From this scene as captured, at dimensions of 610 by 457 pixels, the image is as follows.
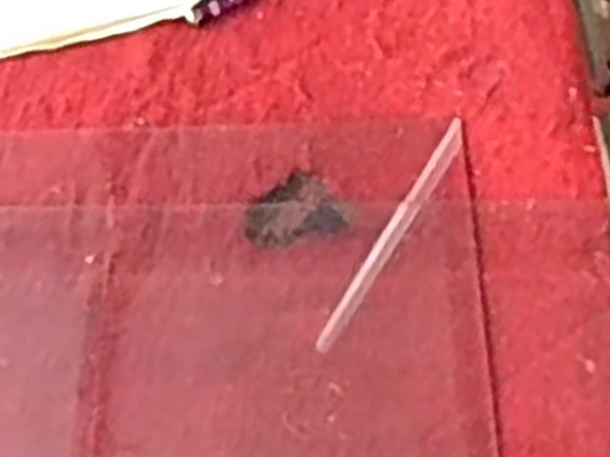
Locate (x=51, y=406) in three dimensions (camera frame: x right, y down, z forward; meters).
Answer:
(-0.158, 0.111, 0.662)

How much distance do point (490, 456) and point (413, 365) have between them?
7.2 centimetres

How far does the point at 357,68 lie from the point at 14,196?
27.4cm

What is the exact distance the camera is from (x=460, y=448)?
0.631 metres

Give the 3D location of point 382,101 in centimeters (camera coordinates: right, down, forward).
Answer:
(5.8, -9.5, 79.6)

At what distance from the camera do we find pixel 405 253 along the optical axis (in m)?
0.713

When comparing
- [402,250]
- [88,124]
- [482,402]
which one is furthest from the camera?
[88,124]

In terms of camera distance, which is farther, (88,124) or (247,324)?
(88,124)

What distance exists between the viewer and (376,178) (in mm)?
749

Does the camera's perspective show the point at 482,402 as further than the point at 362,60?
No

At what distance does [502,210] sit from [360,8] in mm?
221

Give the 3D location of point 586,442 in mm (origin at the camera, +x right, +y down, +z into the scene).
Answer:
(164, 125, 634)

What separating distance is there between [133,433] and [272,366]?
9.5 cm

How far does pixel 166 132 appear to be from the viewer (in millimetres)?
786

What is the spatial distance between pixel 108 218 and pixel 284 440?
0.681ft

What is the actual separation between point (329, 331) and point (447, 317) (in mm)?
75

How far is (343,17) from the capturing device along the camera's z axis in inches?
33.26

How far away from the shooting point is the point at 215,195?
746mm

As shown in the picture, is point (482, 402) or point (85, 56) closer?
point (482, 402)

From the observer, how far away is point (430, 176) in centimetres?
74.6

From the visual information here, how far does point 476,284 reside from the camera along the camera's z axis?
2.286ft

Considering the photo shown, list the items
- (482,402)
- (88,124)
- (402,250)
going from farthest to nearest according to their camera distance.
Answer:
(88,124)
(402,250)
(482,402)

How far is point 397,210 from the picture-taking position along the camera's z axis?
2.401ft
